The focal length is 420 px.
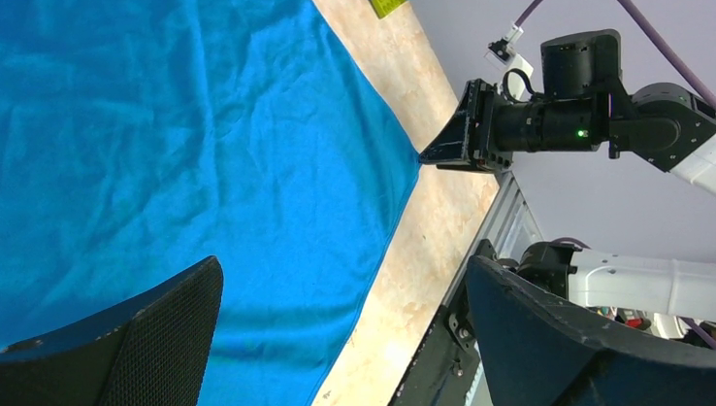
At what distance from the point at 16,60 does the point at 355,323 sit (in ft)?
1.217

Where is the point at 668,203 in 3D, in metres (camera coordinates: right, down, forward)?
(0.546, 0.001, 0.748)

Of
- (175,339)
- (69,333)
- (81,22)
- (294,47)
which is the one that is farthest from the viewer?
(294,47)

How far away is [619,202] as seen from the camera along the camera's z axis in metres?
0.791

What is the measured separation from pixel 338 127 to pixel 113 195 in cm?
27.2

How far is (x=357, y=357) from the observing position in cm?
45.0

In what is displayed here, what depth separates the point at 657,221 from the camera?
77.5cm

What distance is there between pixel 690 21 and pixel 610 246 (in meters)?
0.418

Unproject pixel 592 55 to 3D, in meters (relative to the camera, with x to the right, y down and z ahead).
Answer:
(0.227, -0.143, 0.415)

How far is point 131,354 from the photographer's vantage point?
0.084 m

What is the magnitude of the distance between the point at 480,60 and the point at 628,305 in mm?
471

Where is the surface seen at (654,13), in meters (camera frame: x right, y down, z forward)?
(0.426, -0.273, 0.617)

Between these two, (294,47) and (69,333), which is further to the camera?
(294,47)

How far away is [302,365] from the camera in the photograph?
39.4 centimetres

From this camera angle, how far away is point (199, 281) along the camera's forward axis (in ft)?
0.405

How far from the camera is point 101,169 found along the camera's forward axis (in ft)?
1.000

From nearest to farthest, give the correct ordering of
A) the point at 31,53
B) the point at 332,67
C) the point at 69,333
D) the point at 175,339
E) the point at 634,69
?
1. the point at 69,333
2. the point at 175,339
3. the point at 31,53
4. the point at 332,67
5. the point at 634,69

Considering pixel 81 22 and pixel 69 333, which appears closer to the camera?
pixel 69 333

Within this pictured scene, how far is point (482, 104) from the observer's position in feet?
1.658

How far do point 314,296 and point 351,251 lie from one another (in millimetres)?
76

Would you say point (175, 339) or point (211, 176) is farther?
point (211, 176)

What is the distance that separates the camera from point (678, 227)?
29.96 inches

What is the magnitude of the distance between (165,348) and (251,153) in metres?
0.325
